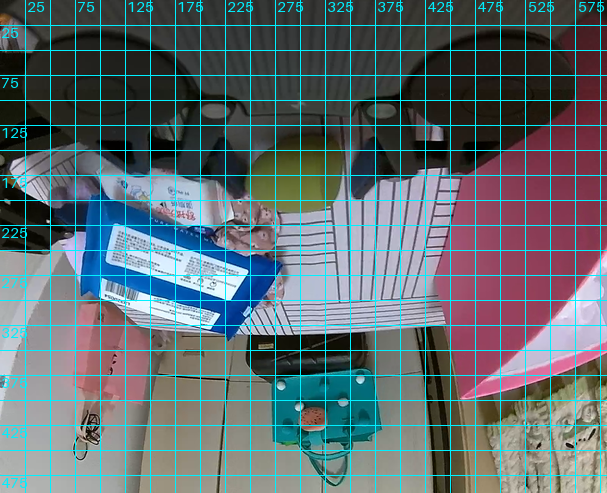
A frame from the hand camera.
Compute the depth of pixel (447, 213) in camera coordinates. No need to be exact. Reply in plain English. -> The depth is 179 millimeters.
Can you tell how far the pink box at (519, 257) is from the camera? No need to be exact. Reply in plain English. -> I'd say 99 millimeters.
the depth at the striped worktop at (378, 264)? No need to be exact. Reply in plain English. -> About 225 millimeters.
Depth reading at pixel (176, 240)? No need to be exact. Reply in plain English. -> I'd estimate 158 millimeters.
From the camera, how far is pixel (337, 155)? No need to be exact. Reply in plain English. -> 133 millimeters.
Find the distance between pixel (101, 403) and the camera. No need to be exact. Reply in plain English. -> About 641 millimeters from the camera.
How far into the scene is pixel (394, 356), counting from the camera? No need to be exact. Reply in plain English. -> 913 millimeters from the camera.
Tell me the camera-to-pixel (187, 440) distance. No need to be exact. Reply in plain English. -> It's roughly 820 millimeters from the lens.
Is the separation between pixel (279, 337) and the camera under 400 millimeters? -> No
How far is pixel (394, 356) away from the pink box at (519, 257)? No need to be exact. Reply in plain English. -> About 913 millimeters.
